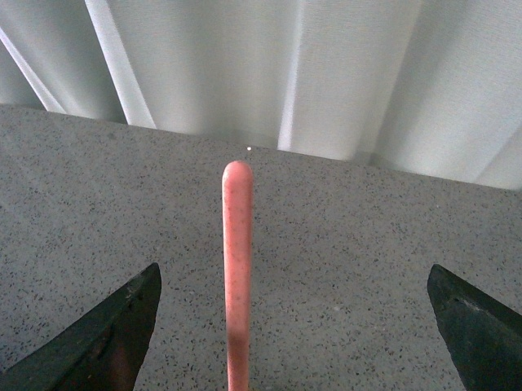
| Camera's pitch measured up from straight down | 40° |
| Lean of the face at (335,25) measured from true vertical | 5° |
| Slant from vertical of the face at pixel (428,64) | 1° |
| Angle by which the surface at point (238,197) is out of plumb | 34° |
